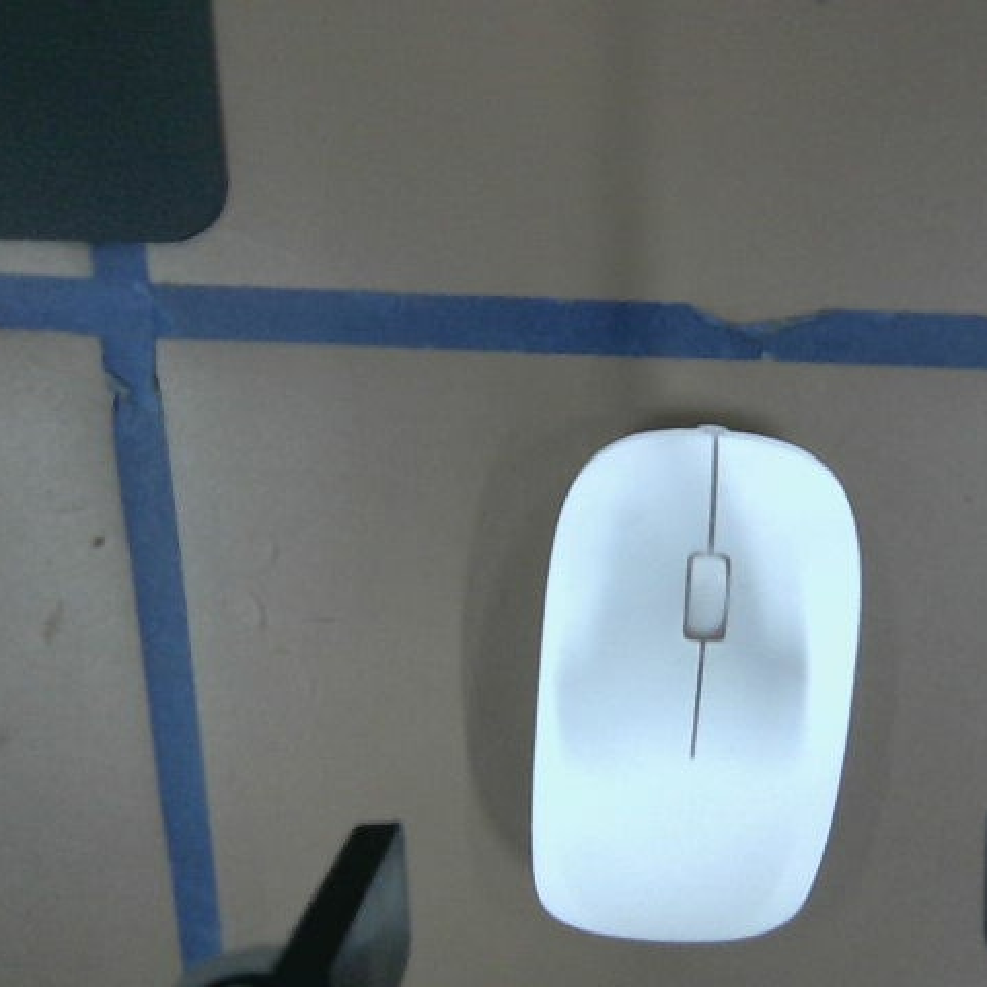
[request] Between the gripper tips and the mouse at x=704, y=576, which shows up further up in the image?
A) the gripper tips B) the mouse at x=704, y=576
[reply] B
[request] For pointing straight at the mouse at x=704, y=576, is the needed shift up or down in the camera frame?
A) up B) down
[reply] A
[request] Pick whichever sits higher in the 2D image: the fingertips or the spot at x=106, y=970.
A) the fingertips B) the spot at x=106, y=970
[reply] A
